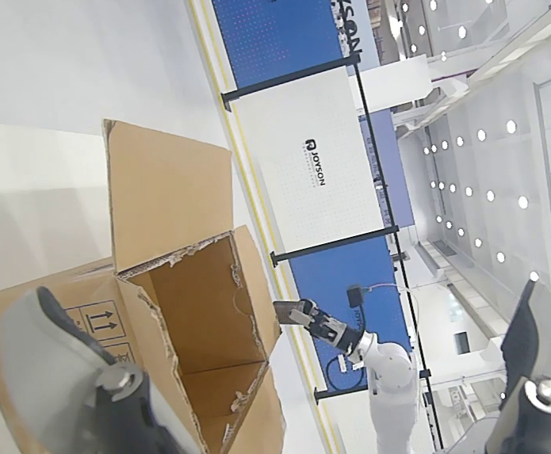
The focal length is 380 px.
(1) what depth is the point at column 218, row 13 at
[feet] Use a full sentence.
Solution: Looking through the camera, the point at column 218, row 13 is about 10.6 feet away.
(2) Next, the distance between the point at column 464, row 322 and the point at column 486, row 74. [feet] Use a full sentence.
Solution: The distance of the point at column 464, row 322 from the point at column 486, row 74 is about 14.0 feet.
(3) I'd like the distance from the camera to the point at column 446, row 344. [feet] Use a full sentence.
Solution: From where the picture was taken, the point at column 446, row 344 is about 21.0 feet away.
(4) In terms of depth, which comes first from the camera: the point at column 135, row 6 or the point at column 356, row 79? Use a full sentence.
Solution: The point at column 135, row 6 and the point at column 356, row 79 differ in depth, and the closer of them is the point at column 135, row 6.
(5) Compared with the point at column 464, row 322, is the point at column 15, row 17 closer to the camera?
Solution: yes
